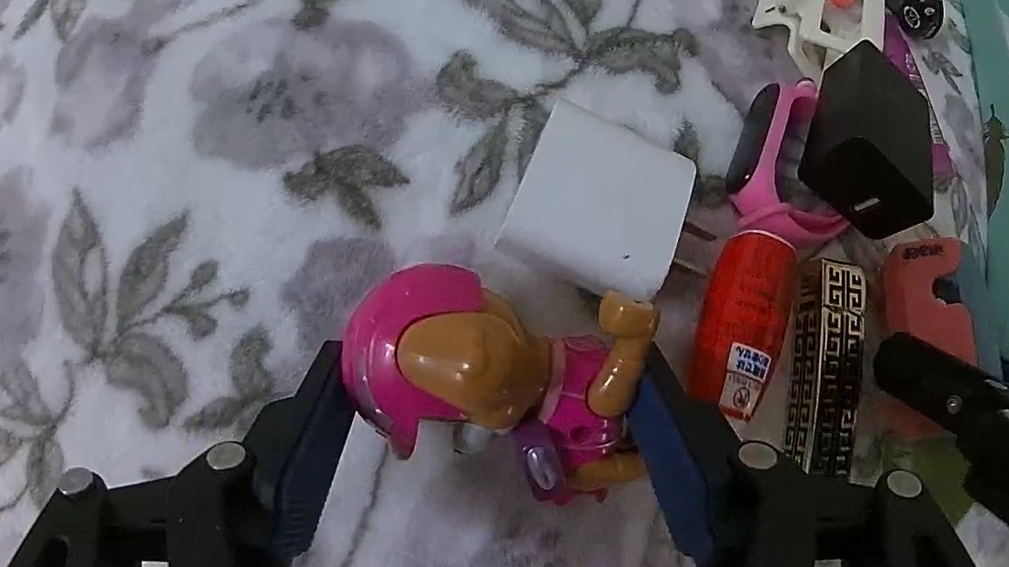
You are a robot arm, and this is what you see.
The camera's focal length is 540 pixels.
What's the grasp width for the white charger at 593,200?
Answer:
1.7 inches.
